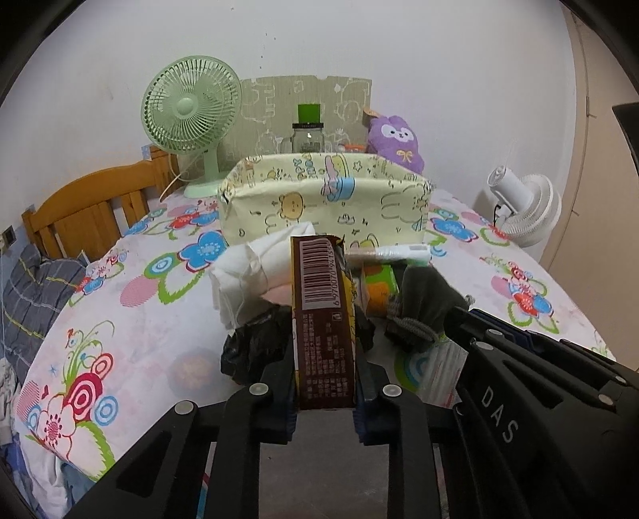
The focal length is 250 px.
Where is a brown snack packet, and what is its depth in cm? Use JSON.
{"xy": [322, 315], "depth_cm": 9.0}
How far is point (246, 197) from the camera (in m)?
0.178
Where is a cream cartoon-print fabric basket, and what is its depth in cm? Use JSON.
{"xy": [319, 199], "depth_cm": 19.5}
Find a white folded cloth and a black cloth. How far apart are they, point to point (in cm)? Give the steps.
White folded cloth: at (248, 272), depth ≈ 13.3 cm
Black cloth: at (251, 347), depth ≈ 13.0 cm
Offset across the image ≈ 4.2 cm
Depth offset = 13.3 − 13.0 = 0.3 cm
Distance = √(offset across the image² + depth offset²) = √(4.2² + 0.3²) = 4.2 cm
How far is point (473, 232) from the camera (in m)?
0.348
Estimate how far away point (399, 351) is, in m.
0.173
